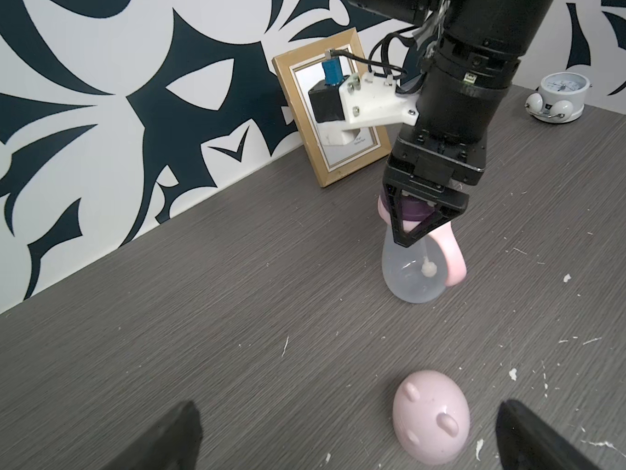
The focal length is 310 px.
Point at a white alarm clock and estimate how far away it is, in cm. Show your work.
Pixel: (559, 97)
Edge pixels: (549, 123), (565, 71)
Apparent size = √((565 - 549)² + (123 - 71)²) = 54 px
Actual size ≈ 10.2 cm
Distance = focal length × actual size / apparent size = 310 × 10.2 / 54 = 58.6 cm
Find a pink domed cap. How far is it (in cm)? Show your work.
Pixel: (430, 415)
Edge pixels: (392, 417), (470, 417)
Apparent size = 470 - 392 = 78 px
Actual size ≈ 6.4 cm
Distance = focal length × actual size / apparent size = 310 × 6.4 / 78 = 25.4 cm
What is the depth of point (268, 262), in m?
0.443
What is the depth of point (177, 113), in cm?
50.1
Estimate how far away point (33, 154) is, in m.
0.416
